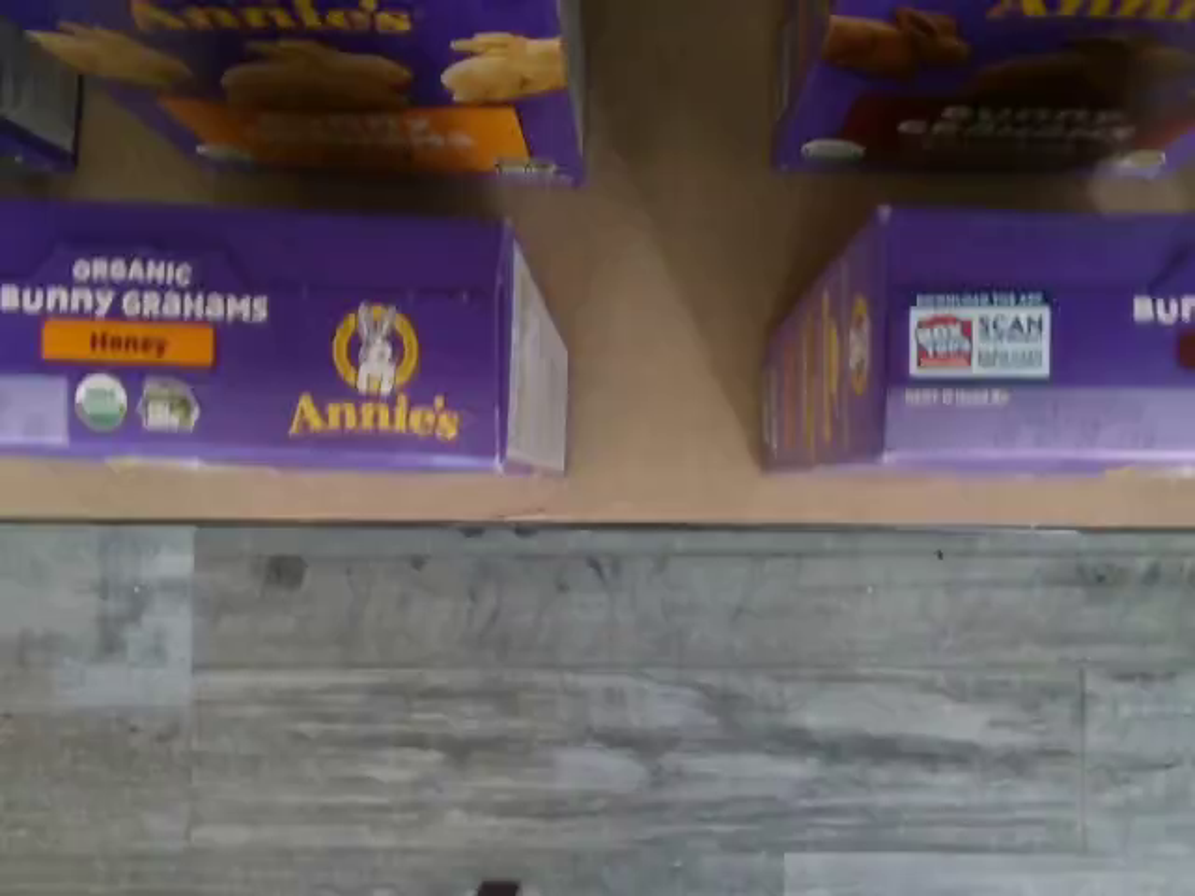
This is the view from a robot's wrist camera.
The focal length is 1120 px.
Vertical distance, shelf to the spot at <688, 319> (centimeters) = 0
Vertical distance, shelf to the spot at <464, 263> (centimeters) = 20
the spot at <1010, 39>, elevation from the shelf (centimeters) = 12
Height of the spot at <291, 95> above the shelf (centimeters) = 9
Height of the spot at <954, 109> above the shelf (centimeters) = 7
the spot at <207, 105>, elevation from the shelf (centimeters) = 8
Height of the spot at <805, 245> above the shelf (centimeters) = 0
